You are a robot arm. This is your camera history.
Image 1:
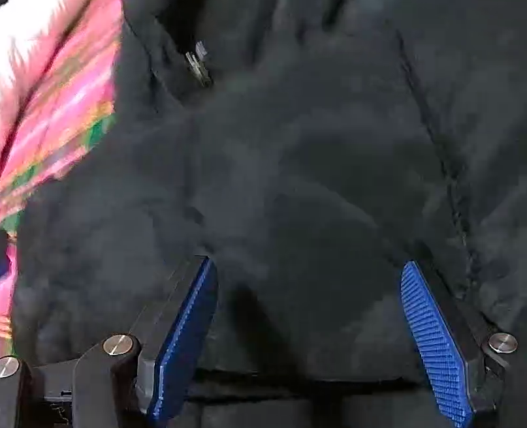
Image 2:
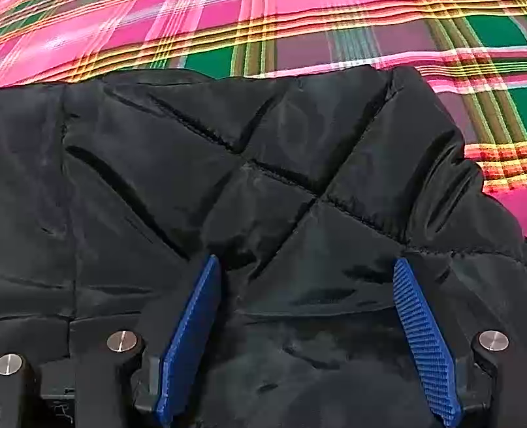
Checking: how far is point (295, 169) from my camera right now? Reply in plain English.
12.5 centimetres from the camera.

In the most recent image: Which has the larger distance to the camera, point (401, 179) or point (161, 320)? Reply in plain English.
Point (401, 179), I'd say.

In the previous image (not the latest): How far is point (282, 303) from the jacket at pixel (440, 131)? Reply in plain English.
8.7 centimetres or so.

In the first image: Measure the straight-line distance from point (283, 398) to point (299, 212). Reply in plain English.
It's about 7.5 centimetres.

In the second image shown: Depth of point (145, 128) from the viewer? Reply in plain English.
Looks like 13.4 centimetres.

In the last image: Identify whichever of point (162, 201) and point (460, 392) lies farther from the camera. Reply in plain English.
Point (162, 201) is the farther one.

